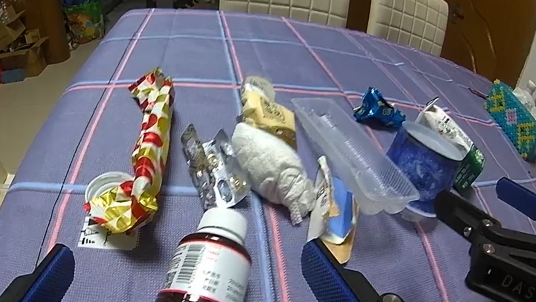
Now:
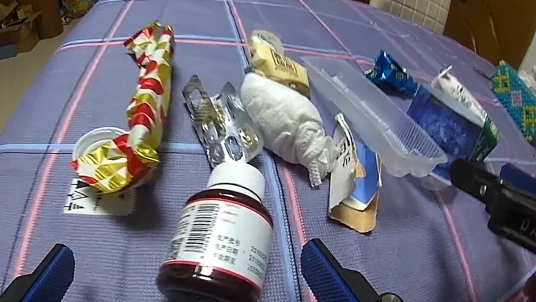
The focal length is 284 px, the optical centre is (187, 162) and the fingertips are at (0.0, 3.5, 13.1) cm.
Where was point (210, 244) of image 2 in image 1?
[196, 277]
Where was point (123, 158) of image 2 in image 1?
[128, 202]
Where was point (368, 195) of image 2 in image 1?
[345, 230]
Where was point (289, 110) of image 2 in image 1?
[272, 159]
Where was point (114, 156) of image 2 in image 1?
[121, 199]
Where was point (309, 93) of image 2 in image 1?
[295, 137]
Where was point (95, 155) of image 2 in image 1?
[105, 198]
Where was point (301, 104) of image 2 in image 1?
[283, 153]
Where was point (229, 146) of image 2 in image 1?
[220, 188]
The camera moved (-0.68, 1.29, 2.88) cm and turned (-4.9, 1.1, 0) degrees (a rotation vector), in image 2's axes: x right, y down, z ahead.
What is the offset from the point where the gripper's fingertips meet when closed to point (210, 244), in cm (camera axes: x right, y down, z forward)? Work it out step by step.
In image 1: (196, 277)
Lens distortion: small
With the camera's turn undone = (196, 277) rotated by (4.9, -1.1, 0) degrees = (190, 250)
Parallax in x = 190 - 210 = -20 px
Pixels from centre = 190 - 187 = 3 px
Depth = (focal length · move right - pixels from centre · move ahead) / parallax = (284 · (-0.68) - 3 · 2.88) / (-20) = (-193.12 - 8.64) / (-20) = -201.76 / (-20) = 10.1 cm
Right of the camera = (x - centre x) · depth / focal length = (210 - 187) · 10.1 / 284 = 0.8 cm
Down from the camera = (y - centre y) · depth / focal length = (244 - 162) · 10.1 / 284 = 2.9 cm
From the fingertips = (right, down, depth) - fingertips = (0.8, 2.9, 10.1) - (0.0, 3.5, 13.1) = (0.8, -0.6, -3.0) cm
Between the fingers? maybe
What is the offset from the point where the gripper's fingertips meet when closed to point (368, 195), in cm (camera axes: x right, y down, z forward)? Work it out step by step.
In image 1: (345, 230)
Lens distortion: too large to triangulate
Depth ≈ 15.4 cm
Right of the camera ≈ 11.5 cm
Down from the camera ≈ 2.1 cm
From the fingertips = (right, down, depth) - fingertips = (11.5, 2.1, 15.4) - (0.0, 3.5, 13.1) = (11.5, -1.4, 2.3) cm
Between the fingers? no
